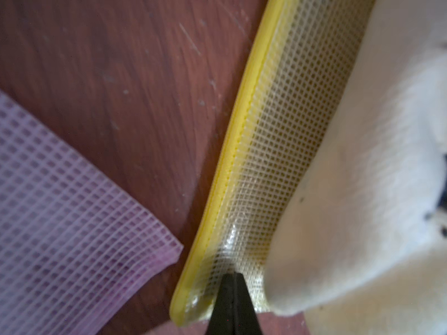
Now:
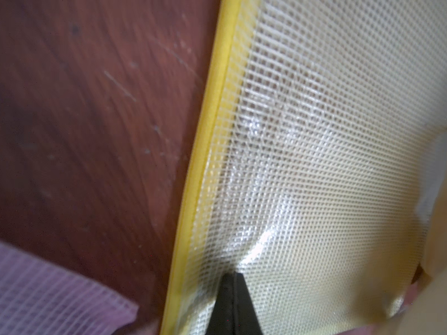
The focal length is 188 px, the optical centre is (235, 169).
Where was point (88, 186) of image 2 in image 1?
[150, 126]
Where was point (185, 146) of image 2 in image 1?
[233, 104]
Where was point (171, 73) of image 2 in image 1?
[231, 36]
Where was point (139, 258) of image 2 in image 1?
[181, 207]
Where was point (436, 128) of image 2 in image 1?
hidden
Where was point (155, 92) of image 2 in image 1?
[216, 50]
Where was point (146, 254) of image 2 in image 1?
[187, 204]
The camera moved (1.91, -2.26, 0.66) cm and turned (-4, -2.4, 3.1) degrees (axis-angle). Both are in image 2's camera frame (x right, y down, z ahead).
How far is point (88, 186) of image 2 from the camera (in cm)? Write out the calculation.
In image 1: (150, 126)
Lens distortion: small
Corrected for the turn = (150, 126) rotated by (4, 2.4, -3.1) degrees = (155, 117)
Parallax in y = 117 - 186 = -69 px
Pixels from centre = 117 - 169 = -52 px
Depth = (focal length * move down - pixels from centre * move ahead) / parallax = (188 * (-2.26) - (-52) * 0.66) / (-69) = (-424.88 - (-34.32)) / (-69) = -390.56 / (-69) = 5.7 cm
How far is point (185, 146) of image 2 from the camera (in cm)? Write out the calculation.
In image 1: (233, 104)
Lens distortion: small
Corrected for the turn = (233, 104) rotated by (4, 2.4, -3.1) degrees = (237, 89)
Parallax in y = 89 - 146 = -57 px
Pixels from centre = 89 - 169 = -80 px
Depth = (focal length * move down - pixels from centre * move ahead) / parallax = (188 * (-2.26) - (-80) * 0.66) / (-57) = (-424.88 - (-52.8)) / (-57) = -372.08 / (-57) = 6.5 cm
